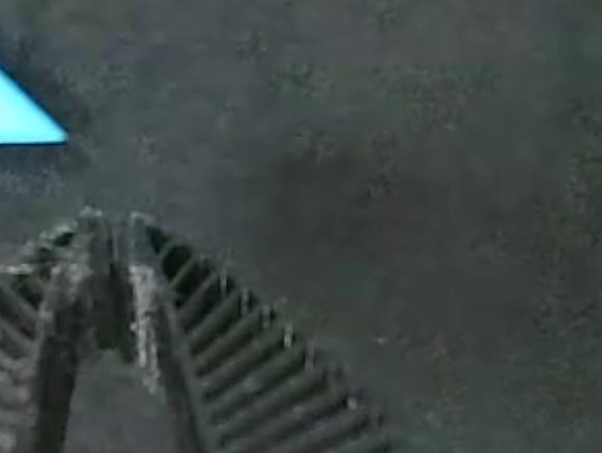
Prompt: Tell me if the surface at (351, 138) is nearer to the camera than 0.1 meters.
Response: No.

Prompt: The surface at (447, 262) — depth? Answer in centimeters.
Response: It's about 16.7 centimeters away.

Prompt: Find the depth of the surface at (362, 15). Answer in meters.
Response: The camera is 0.162 meters from the surface at (362, 15).

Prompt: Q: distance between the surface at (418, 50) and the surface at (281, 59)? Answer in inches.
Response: Straight line: 1.0 inches.

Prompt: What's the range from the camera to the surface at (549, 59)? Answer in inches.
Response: I'd estimate 6.6 inches.

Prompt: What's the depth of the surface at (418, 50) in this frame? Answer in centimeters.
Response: It's 16.4 centimeters away.

